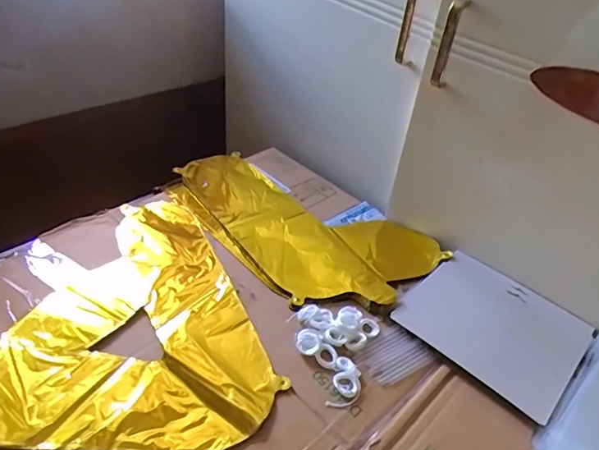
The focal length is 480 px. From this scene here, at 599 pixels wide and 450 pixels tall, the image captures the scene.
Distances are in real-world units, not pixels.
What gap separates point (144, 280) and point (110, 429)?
0.185m

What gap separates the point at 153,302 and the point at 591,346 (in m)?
0.531

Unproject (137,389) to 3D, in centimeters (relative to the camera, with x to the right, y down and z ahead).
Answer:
(-16.3, 16.5, 48.1)

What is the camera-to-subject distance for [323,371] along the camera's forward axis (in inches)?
20.54

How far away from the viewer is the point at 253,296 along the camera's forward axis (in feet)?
1.969

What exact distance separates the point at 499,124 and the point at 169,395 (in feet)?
1.771

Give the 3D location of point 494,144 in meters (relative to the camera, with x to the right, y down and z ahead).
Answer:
(0.275, -0.114, 0.674)

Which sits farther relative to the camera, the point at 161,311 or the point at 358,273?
the point at 358,273

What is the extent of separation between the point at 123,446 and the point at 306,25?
1.287 meters

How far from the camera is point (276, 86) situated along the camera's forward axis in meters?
1.429

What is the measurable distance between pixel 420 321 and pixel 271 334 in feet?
0.600

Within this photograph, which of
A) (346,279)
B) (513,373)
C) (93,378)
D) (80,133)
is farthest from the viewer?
(80,133)

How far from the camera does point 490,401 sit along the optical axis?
514 millimetres

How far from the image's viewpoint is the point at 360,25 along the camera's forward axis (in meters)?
1.554

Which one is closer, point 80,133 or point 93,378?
point 93,378

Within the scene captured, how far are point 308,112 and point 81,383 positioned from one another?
4.107ft

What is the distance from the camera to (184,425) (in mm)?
457

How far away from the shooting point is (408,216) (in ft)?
2.441

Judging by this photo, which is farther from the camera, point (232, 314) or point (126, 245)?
point (126, 245)

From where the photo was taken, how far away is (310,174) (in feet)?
2.763

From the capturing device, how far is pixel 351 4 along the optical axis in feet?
5.087

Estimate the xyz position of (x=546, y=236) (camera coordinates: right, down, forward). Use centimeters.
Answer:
(34.6, 1.7, 66.4)

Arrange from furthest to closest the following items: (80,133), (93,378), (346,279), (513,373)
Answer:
1. (80,133)
2. (346,279)
3. (513,373)
4. (93,378)
